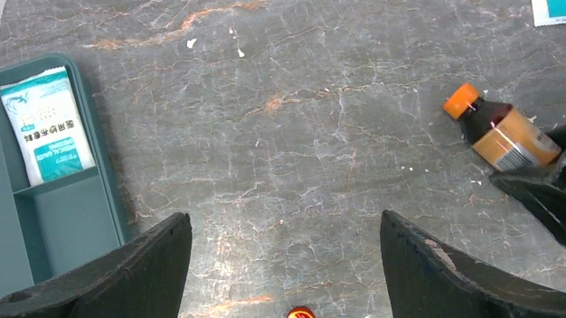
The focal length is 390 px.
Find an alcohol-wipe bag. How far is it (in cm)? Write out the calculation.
Pixel: (39, 99)
Opposite edges: (31, 77), (64, 175)
Size in pixels = √((64 - 31)² + (175 - 77)²) = 103 px
Physical size ≈ 9.3 cm
Depth = focal length × physical size / size in pixels = 390 × 9.3 / 103 = 35.2 cm
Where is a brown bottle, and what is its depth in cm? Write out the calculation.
Pixel: (507, 140)
Opposite edges: (480, 154), (516, 111)
Size in pixels = √((516 - 480)² + (154 - 111)²) = 56 px
Physical size ≈ 4.1 cm
Depth = focal length × physical size / size in pixels = 390 × 4.1 / 56 = 28.6 cm
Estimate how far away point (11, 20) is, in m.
0.366
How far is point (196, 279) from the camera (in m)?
0.329
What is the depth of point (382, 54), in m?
0.358
